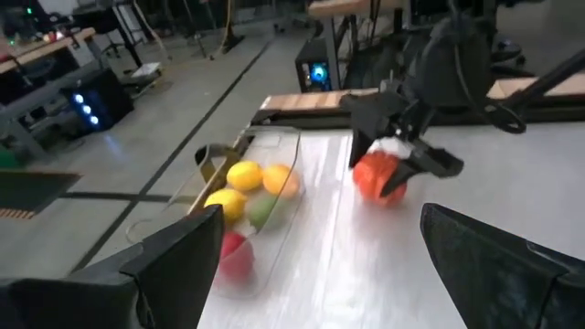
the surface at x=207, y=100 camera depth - 3129 millimeters.
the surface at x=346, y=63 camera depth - 2354 millimeters.
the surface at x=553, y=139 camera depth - 502 millimeters.
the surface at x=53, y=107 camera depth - 3008 millimeters.
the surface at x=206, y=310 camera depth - 388 millimeters.
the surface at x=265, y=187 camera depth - 511 millimeters.
